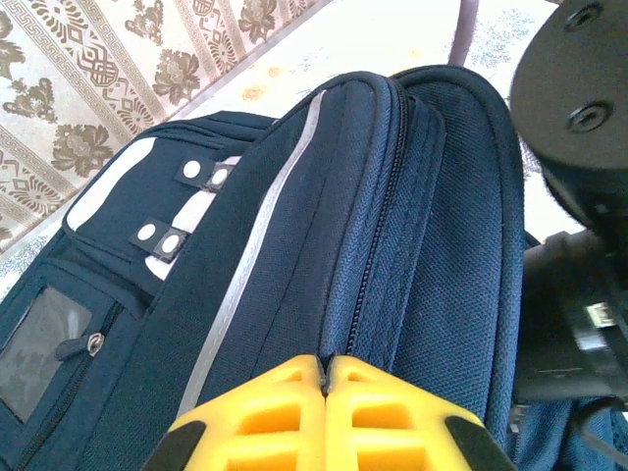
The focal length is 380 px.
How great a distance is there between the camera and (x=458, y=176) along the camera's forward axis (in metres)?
0.121

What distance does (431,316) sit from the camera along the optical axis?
0.345ft

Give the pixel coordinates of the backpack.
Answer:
(294, 245)

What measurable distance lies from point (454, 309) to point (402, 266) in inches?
0.72

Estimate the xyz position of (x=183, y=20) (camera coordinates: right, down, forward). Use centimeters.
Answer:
(-15.1, -24.5, 42.9)

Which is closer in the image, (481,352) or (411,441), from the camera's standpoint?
(411,441)

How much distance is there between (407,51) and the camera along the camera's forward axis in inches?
18.52

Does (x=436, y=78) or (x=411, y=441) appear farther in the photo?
(x=436, y=78)

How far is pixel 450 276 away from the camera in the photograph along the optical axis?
108 millimetres

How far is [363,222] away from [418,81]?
0.238ft

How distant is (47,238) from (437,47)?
501mm

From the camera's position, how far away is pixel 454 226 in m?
0.113

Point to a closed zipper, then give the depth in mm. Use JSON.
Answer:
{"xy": [367, 255], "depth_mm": 107}

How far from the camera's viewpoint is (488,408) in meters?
0.095

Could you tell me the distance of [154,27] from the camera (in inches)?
16.16

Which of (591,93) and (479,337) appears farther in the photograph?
(479,337)

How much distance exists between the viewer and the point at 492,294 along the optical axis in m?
0.101

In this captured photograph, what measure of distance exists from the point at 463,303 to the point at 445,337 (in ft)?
0.034

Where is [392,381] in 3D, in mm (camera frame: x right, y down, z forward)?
(15, 29, 76)
